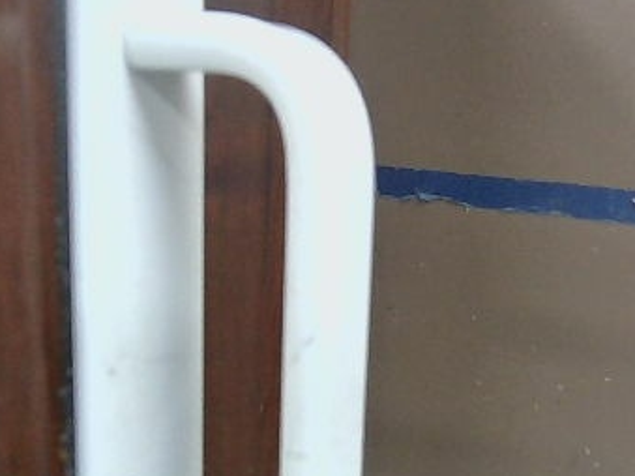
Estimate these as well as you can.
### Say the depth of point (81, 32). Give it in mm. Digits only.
115

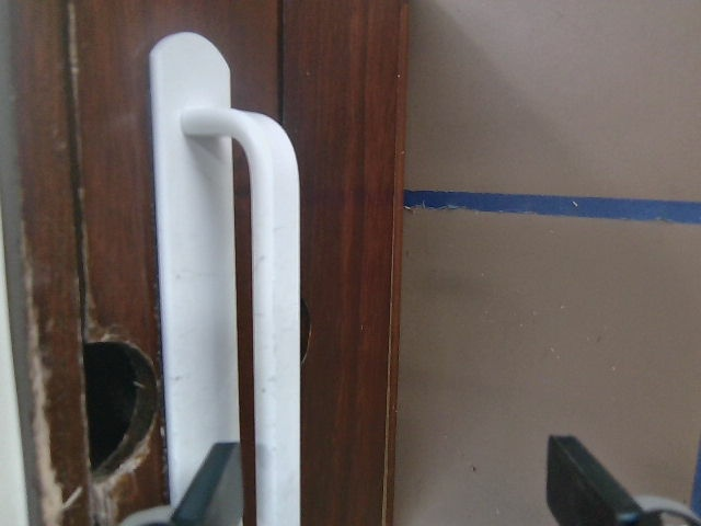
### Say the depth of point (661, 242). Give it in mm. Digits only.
233

